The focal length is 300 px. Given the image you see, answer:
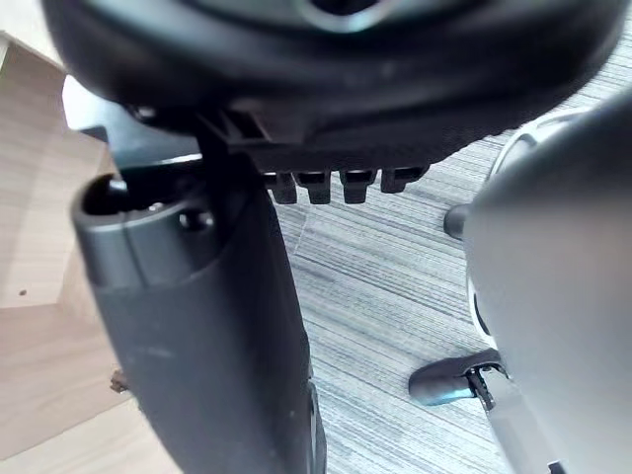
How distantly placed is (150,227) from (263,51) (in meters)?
0.03

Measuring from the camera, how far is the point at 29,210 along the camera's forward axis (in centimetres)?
54.7

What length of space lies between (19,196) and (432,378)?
2.666 feet

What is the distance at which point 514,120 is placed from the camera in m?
0.05

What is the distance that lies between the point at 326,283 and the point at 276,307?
542mm

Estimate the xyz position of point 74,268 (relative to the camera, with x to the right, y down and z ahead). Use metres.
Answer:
(-0.542, 0.060, 0.645)

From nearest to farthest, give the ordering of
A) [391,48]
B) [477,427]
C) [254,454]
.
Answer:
[391,48] < [254,454] < [477,427]

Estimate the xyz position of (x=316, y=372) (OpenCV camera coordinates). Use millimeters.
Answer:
(-12, 267, 599)

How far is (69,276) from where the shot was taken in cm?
64.7

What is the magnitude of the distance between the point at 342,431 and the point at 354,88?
669 millimetres

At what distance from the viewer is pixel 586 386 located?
104 millimetres

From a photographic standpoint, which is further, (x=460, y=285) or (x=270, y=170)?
(x=460, y=285)

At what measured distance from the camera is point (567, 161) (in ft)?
0.39

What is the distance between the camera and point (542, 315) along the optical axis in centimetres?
12.0

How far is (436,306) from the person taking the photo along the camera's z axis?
0.55 meters

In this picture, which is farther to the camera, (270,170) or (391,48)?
(270,170)

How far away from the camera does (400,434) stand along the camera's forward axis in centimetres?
56.0

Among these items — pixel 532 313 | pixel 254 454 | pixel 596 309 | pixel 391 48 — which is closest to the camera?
pixel 391 48

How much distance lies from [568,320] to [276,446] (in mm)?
110

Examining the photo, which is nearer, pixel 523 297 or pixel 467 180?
pixel 523 297

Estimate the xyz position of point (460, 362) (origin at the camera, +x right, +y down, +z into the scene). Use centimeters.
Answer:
(24.6, 21.8, 52.9)

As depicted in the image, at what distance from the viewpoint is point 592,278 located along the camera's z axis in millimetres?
100

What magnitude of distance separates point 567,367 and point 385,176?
0.10 metres
